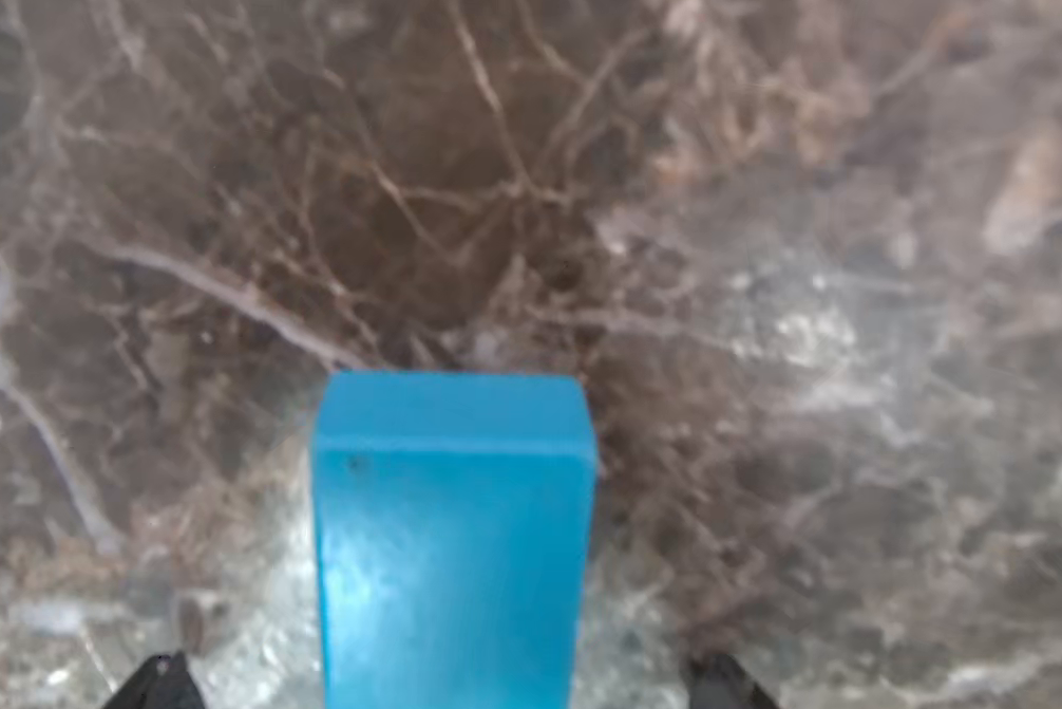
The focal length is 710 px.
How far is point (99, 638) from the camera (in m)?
0.101
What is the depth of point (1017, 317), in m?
0.080
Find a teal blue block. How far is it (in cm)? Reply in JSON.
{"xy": [452, 460], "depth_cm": 6.9}
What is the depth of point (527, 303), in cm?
8.1
